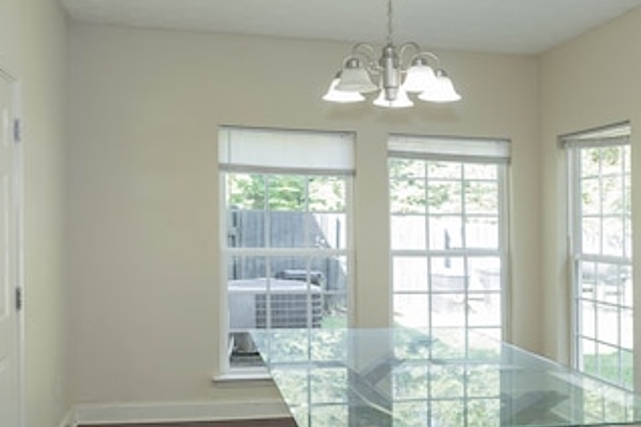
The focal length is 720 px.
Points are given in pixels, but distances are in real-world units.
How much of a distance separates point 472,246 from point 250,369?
6.05 feet

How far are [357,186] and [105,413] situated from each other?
2270 millimetres

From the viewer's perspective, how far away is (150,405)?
4.73m

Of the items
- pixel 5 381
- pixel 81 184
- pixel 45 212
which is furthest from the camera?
pixel 81 184

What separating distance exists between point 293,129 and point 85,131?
4.39 ft

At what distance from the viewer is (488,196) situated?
5.37m

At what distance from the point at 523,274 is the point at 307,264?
1.61 meters

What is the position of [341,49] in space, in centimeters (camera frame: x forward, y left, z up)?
(506, -15, 110)

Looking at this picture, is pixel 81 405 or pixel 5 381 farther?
pixel 81 405

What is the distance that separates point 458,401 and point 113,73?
3348mm

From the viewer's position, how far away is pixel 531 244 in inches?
209

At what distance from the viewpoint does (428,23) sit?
4.61 meters

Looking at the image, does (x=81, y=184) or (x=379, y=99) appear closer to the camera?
(x=379, y=99)

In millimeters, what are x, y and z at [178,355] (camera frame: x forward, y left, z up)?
(4788, 946, -952)

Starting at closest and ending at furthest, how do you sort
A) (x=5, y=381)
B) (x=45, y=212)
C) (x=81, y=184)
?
(x=5, y=381) < (x=45, y=212) < (x=81, y=184)

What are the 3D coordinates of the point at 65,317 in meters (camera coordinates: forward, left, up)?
(4.54, 1.59, -0.66)

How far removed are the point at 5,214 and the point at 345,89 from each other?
5.09 feet

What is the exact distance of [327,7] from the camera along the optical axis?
14.1 feet

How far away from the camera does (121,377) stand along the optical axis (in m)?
4.71

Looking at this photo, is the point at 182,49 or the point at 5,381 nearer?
the point at 5,381

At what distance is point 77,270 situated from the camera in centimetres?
467

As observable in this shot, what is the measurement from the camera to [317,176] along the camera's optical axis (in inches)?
200

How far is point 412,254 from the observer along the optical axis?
205 inches
